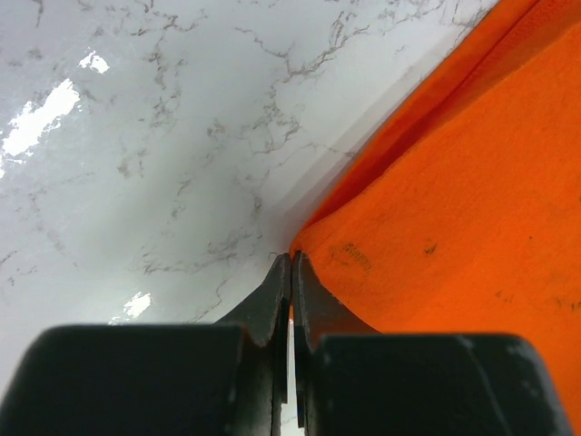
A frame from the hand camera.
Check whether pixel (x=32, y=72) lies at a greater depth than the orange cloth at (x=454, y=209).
No

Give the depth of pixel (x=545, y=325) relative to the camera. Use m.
0.259 m

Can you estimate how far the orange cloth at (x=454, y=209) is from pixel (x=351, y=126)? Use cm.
7.9 cm

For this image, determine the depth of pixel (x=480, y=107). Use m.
0.172 m

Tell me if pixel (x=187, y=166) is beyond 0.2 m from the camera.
No

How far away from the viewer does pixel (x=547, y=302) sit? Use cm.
25.1 cm

